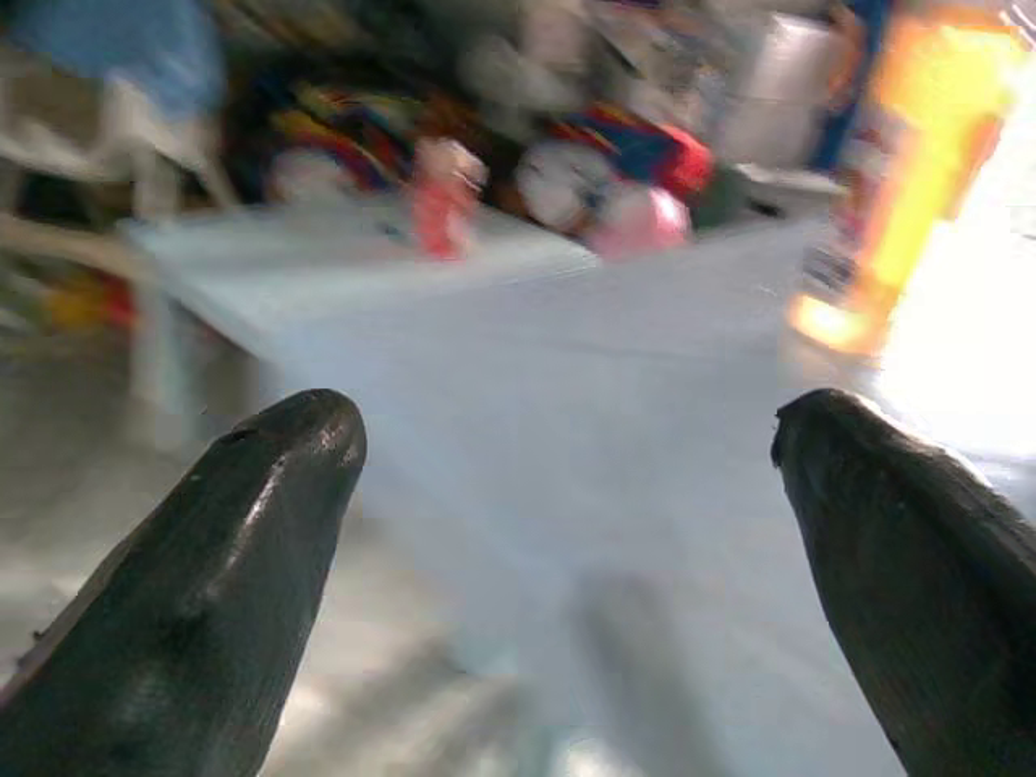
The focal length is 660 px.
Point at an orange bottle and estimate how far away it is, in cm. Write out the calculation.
Position in the image: (933, 112)
Edge pixels: (845, 156), (960, 198)
Size in the image = sqrt((960 - 845)**2 + (198 - 156)**2) = 122 px
Actual size ~ 5.4 cm
Depth = focal length * actual size / size in the image = 660 * 5.4 / 122 = 29.2 cm
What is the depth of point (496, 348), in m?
0.309
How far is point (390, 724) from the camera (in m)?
0.895
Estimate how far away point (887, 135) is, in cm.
30.0
